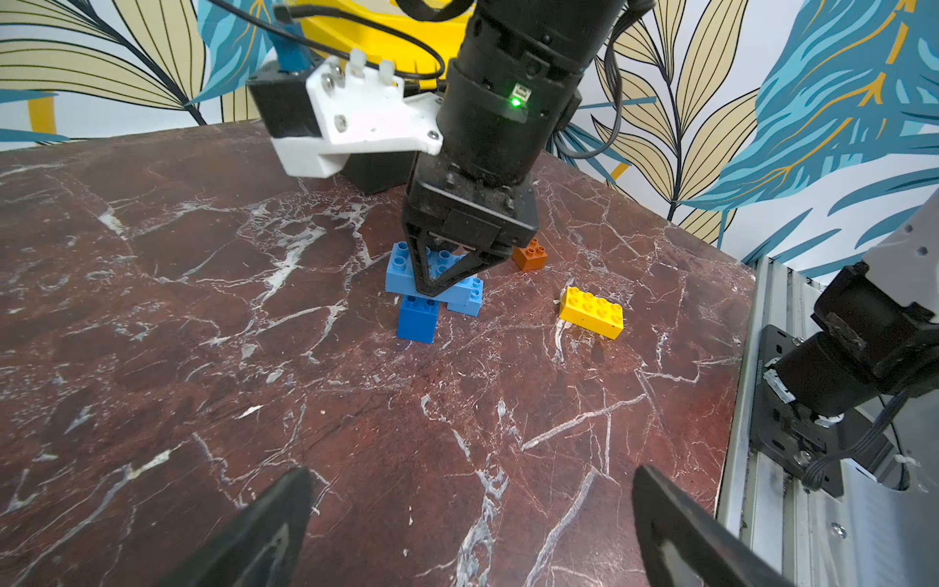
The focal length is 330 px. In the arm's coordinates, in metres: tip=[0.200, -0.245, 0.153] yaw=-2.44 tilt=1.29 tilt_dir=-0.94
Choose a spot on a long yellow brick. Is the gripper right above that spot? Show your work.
Long yellow brick: pixel (592, 311)
Spot straight below the gripper: (410, 570)
Error right in the image ≈ 0.165 m
Error up in the image ≈ 0.206 m
Image right, in the arm's axes = (cos(yaw), sin(yaw)) = (cos(-2.44), sin(-2.44)) = (-0.764, -0.645)
Image up, in the arm's axes = (-sin(yaw), cos(yaw)) = (0.645, -0.764)
Move = error right × image right + error up × image up = 0.165 × (-0.764, -0.645) + 0.206 × (0.645, -0.764) = (0.007, -0.264) m
Goal = tip + move = (0.200, -0.245) + (0.007, -0.264) = (0.207, -0.509) m
Length of the move = √(0.007² + (-0.264)²) = 0.264 m
Lined up (within 0.02 m)? 0.264 ≥ 0.02, so no
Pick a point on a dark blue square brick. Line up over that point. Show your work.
Dark blue square brick: pixel (416, 321)
Spot straight below the gripper: (410, 570)
Error right in the image ≈ -0.017 m
Error up in the image ≈ 0.156 m
Image right, in the arm's axes = (cos(yaw), sin(yaw)) = (cos(-2.44), sin(-2.44)) = (-0.764, -0.645)
Image up, in the arm's axes = (-sin(yaw), cos(yaw)) = (0.645, -0.764)
Move = error right × image right + error up × image up = -0.017 × (-0.764, -0.645) + 0.156 × (0.645, -0.764) = (0.114, -0.108) m
Goal = tip + move = (0.200, -0.245) + (0.114, -0.108) = (0.314, -0.353) m
Length of the move = √(0.114² + (-0.108)²) = 0.157 m
Lined up to begin with (within 0.02 m)? 0.157 ≥ 0.02, so no
